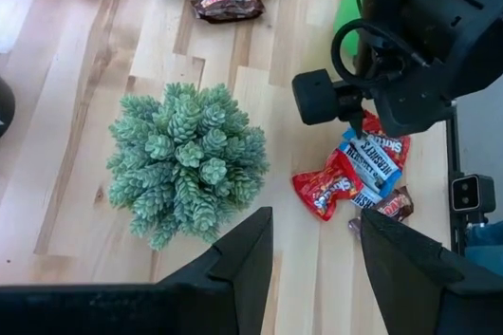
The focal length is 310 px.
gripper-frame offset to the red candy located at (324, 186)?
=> 1.2 in to the right / 3.8 in down / 9.9 in forward
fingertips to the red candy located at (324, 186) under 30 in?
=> yes
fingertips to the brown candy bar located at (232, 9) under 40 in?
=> yes
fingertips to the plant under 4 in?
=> no
